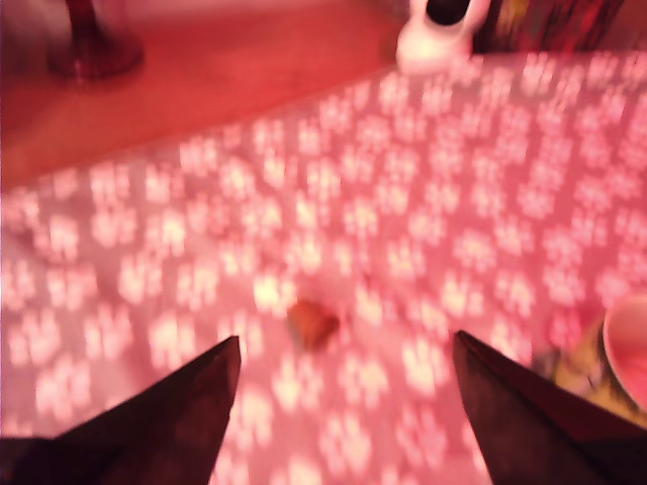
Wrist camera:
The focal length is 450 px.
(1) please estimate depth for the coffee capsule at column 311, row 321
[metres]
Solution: 0.301 metres
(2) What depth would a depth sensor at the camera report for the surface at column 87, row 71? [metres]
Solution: 0.449 metres
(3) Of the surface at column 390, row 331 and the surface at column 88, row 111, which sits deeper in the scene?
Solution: the surface at column 88, row 111
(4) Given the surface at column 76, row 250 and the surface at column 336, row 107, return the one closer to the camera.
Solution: the surface at column 76, row 250
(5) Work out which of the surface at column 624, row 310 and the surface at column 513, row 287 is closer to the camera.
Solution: the surface at column 624, row 310
